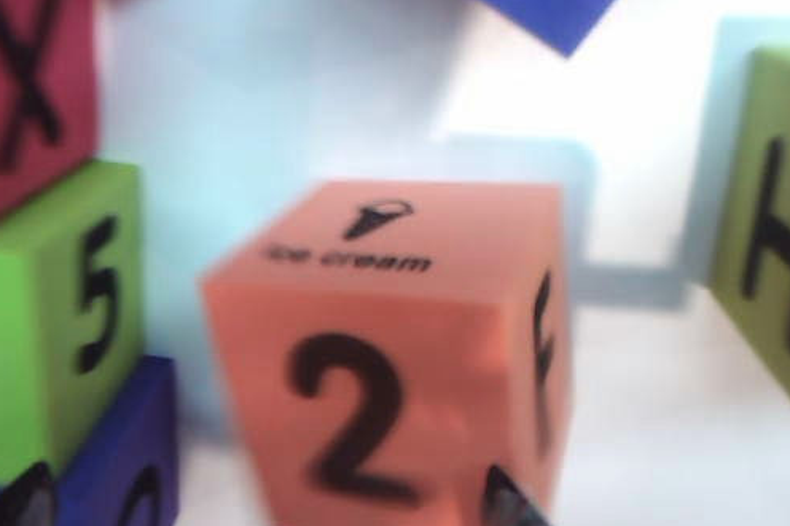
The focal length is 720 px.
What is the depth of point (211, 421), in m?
0.185
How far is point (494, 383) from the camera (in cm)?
10.6
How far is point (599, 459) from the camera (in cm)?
17.3
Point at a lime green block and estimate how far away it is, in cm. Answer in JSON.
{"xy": [773, 257], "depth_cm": 12.3}
